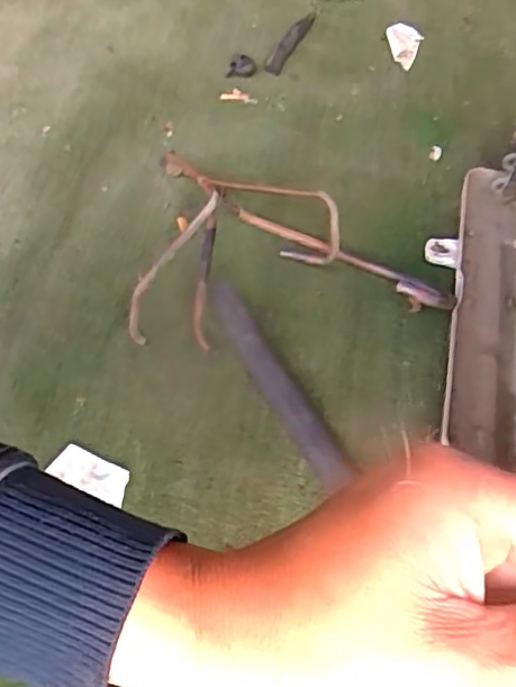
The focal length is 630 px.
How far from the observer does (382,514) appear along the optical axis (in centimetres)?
18.7

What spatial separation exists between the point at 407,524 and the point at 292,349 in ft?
1.63

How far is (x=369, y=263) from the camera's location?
74.3 centimetres

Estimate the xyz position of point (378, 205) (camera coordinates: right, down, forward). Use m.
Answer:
(0.154, -0.178, 0.810)

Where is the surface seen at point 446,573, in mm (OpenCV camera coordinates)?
(52, 63, 180)

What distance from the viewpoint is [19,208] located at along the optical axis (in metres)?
0.78

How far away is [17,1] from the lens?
102.5cm

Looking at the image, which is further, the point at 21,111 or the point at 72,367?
the point at 21,111

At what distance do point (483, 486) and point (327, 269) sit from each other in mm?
568

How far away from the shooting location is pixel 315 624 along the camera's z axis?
0.580 ft

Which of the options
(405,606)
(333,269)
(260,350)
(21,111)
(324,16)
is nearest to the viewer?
(405,606)

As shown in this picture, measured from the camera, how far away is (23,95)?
929 millimetres

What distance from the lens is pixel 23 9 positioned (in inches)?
40.55

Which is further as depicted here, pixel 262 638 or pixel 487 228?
pixel 487 228

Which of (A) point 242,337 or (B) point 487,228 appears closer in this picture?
(A) point 242,337

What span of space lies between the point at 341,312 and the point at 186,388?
0.20 meters

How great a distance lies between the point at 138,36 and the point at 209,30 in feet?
0.39

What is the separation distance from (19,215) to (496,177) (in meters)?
0.58

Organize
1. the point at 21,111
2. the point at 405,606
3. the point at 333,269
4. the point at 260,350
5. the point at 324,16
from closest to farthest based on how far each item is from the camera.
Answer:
the point at 405,606 → the point at 260,350 → the point at 333,269 → the point at 21,111 → the point at 324,16

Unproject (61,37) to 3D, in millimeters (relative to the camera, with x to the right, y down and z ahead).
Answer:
(-324, -505, 1013)

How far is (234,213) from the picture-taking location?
0.77m

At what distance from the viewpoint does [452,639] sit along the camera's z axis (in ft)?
0.57

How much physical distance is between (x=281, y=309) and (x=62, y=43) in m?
0.64
